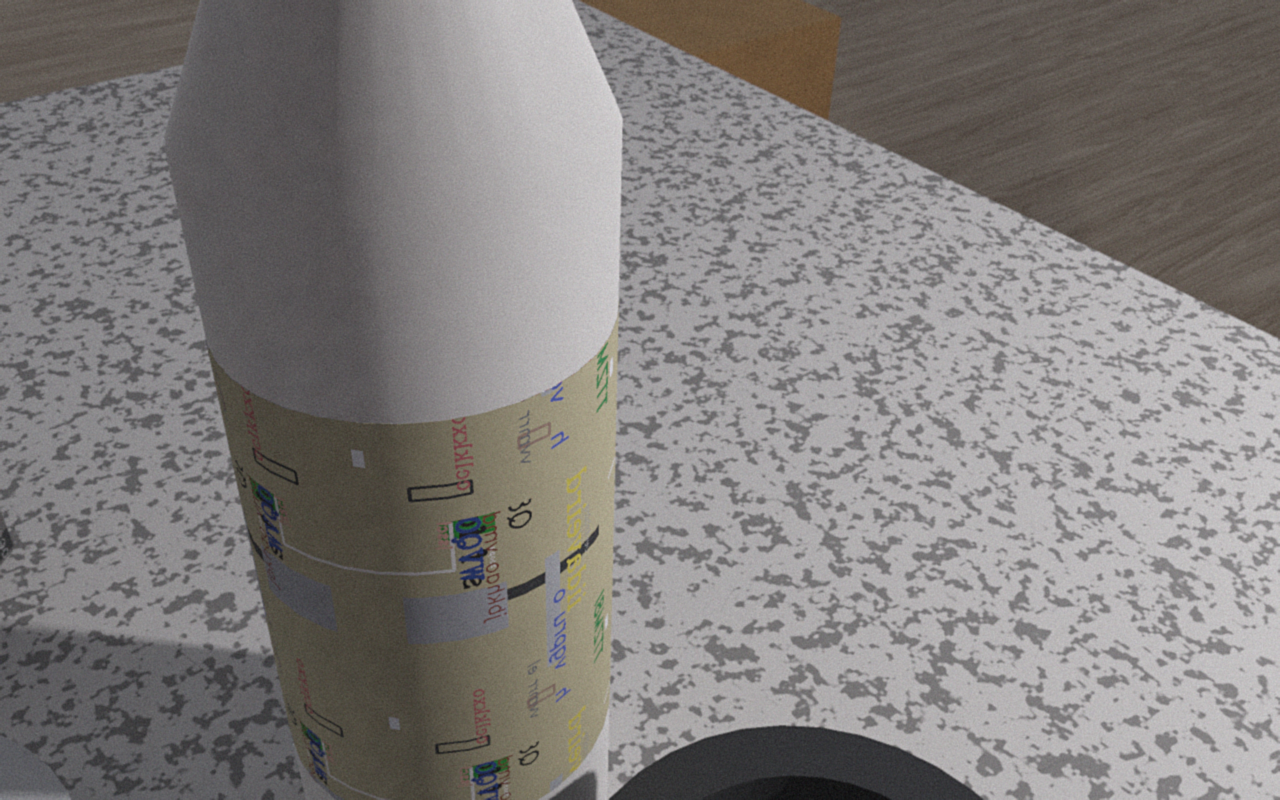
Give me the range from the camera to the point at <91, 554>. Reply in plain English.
It's about 0.385 metres away.

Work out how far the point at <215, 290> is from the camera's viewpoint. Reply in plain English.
The depth is 0.197 metres.

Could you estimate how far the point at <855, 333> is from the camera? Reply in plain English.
I'd estimate 0.500 metres.

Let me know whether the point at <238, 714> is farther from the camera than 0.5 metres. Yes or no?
No.

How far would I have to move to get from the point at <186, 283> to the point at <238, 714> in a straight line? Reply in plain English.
Around 0.239 metres.

